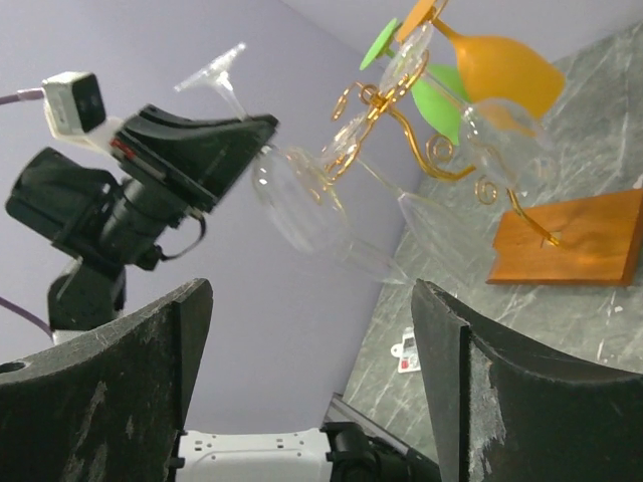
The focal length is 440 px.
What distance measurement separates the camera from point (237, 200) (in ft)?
2.842

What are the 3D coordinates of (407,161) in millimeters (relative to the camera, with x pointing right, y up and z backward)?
(202, 188, -1020)

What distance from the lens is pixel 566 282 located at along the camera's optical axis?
1.789 ft

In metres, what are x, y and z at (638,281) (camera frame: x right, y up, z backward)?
(0.351, -0.045, -0.473)

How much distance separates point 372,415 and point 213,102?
2.178ft

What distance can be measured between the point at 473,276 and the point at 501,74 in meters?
0.352

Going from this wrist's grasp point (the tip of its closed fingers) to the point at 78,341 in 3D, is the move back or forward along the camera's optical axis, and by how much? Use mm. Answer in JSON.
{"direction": "back", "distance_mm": 56}

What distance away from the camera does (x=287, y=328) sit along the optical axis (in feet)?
2.931

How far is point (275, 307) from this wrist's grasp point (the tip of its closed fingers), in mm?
751

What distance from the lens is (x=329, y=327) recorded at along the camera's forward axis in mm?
924

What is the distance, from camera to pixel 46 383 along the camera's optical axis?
0.065m

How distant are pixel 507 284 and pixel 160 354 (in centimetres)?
61.8

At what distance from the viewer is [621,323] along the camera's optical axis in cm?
47.1

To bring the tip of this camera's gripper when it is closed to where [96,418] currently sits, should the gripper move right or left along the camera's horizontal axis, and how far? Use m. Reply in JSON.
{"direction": "left", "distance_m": 0.036}

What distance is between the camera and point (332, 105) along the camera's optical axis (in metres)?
0.954

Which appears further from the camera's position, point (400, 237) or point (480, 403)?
point (400, 237)

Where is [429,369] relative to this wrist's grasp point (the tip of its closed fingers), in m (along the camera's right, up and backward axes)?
(0.034, -0.018, 0.026)

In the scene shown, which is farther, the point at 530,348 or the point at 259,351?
the point at 259,351

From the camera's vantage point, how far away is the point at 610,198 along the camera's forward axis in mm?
529

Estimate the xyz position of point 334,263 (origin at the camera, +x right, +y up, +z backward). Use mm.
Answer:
(27, -48, -935)

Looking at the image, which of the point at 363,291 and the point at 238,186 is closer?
the point at 238,186

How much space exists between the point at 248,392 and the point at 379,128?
2.084ft

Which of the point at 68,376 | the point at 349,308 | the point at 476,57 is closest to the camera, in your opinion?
the point at 68,376

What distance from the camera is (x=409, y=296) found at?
0.850m

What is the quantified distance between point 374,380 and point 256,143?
598 millimetres

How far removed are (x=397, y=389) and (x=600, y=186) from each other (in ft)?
1.473

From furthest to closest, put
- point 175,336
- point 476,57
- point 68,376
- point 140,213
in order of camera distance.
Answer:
point 476,57
point 140,213
point 175,336
point 68,376
